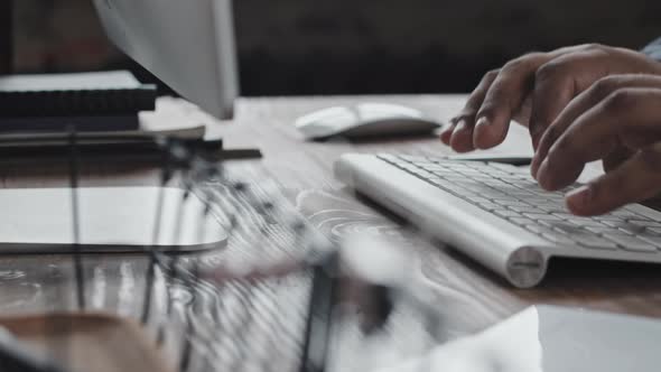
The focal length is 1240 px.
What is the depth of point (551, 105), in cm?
65.7
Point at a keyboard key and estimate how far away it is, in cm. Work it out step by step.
Position in the image: (595, 242)
Edges: (571, 236), (616, 245)
Apparent size = sqrt((616 - 571)^2 + (245 - 236)^2) = 46 px
True size: about 1.8 cm
Depth = focal length * true size / apparent size = 1240 * 1.8 / 46 = 48.5 cm
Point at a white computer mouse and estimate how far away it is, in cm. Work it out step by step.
Position in the image: (365, 121)
Edges: (296, 123), (438, 122)
Apparent size = sqrt((438 - 296)^2 + (123 - 122)^2) = 142 px
True size: about 9.9 cm
Depth = focal length * true size / apparent size = 1240 * 9.9 / 142 = 86.5 cm
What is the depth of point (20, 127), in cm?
74.8
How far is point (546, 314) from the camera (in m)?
0.445
